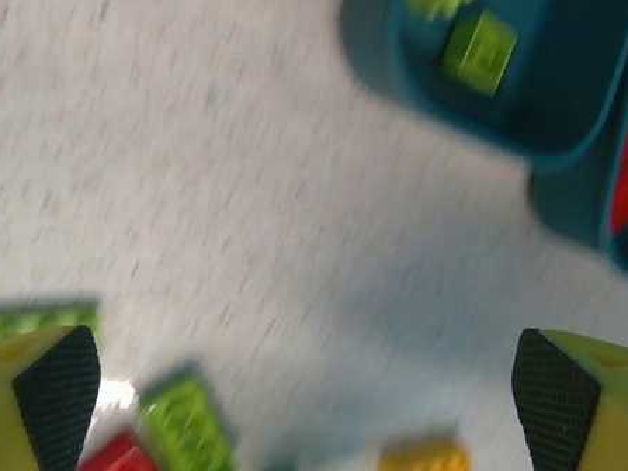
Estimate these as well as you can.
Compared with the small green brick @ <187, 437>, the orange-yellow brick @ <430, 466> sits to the right in the photo.
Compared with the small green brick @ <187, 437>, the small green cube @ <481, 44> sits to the right in the photo.
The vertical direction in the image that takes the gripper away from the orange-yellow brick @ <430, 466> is up.
